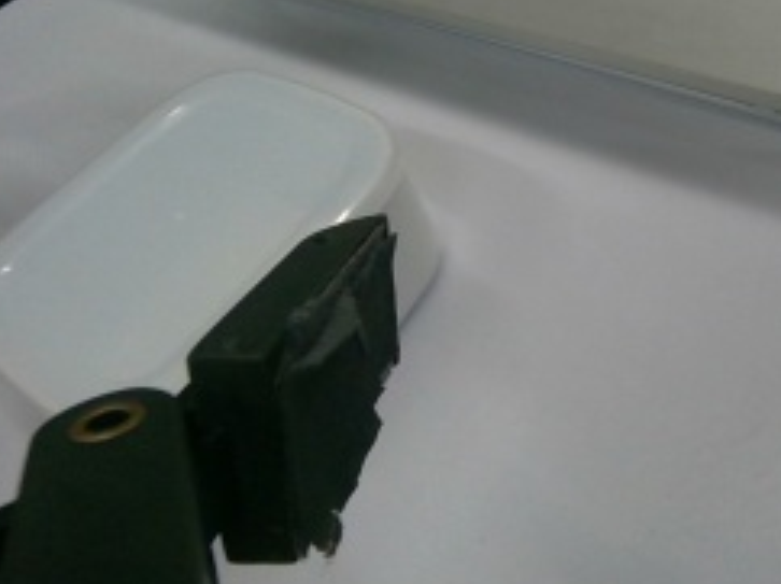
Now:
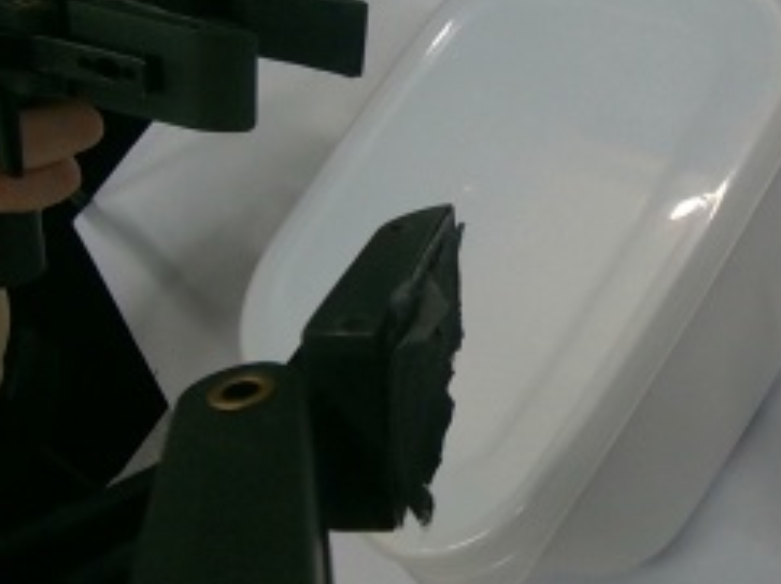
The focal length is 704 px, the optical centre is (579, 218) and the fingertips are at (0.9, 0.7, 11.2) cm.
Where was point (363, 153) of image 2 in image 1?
[98, 183]
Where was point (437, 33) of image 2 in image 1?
[171, 110]
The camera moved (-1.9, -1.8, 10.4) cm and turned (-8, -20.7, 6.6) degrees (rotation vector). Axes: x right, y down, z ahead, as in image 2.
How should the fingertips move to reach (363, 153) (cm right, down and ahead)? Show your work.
Same point in image 1: (98, 183)
Lens distortion: small, but the point shifts too little to triangulate reliably
Estimated depth ≈ 17.7 cm
Right of the camera = (x − centre x) × depth ÷ focal length = (363 − 579) × 17.7 ÷ 704 = -5.4 cm
Down from the camera = (y − centre y) × depth ÷ focal length = (153 − 218) × 17.7 ÷ 704 = -1.6 cm
From the fingertips = (right, down, depth) − fingertips = (-5.4, -1.6, 17.7) − (0.9, 0.7, 11.2) = (-6.3, -2.3, 6.5) cm
Would closing now pinch that exact spot? no
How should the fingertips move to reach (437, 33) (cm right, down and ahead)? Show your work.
Same point in image 1: (171, 110)
Lens distortion: small
Without the rotation = (171, 110) rotated by (8, 20.7, -6.6) degrees = (443, 56)
Disparity in y = 56 − 33 = 23 px
Pixels from centre = 56 − 218 = -162 px
Depth = (focal length × move down − pixels from centre × move ahead) ÷ disparity = (704 × (-1.8) − (-162) × 10.4) ÷ 23 = (-1267.2 − (-1684.8)) ÷ 23 = 417.6 ÷ 23 = 18.2 cm
Right of the camera = (x − centre x) × depth ÷ focal length = (437 − 579) × 18.2 ÷ 704 = -3.7 cm
Down from the camera = (y − centre y) × depth ÷ focal length = (33 − 218) × 18.2 ÷ 704 = -4.8 cm
From the fingertips = (right, down, depth) − fingertips = (-3.7, -4.8, 18.2) − (0.9, 0.7, 11.2) = (-4.6, -5.5, 7.0) cm
Would closing now pinch that exact spot? no
